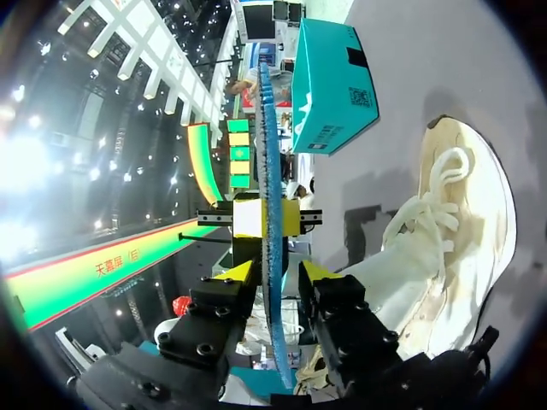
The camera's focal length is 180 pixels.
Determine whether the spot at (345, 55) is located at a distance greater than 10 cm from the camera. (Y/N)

Y

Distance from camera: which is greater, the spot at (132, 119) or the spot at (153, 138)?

The spot at (153, 138), by depth.

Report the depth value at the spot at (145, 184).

It's roughly 502 cm from the lens.

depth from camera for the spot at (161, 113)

531 cm from the camera.

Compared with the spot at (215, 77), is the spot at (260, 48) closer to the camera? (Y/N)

Y

